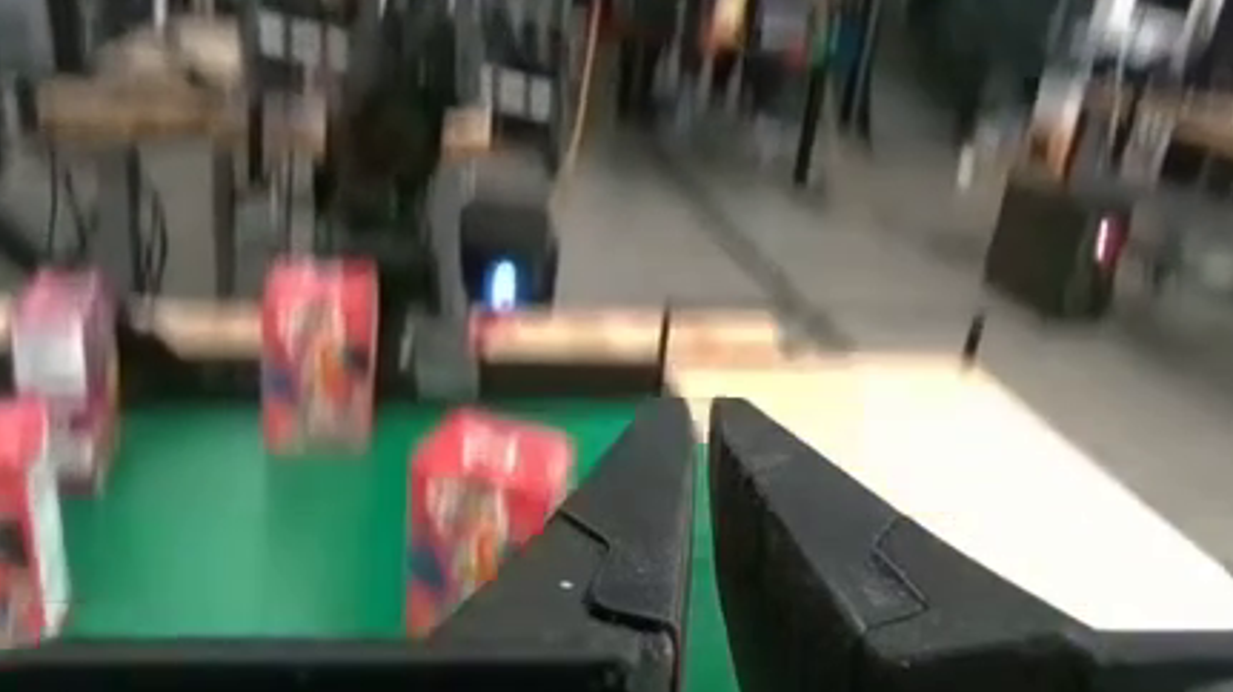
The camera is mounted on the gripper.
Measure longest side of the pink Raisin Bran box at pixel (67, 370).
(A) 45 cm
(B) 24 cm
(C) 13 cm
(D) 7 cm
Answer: (C) 13 cm
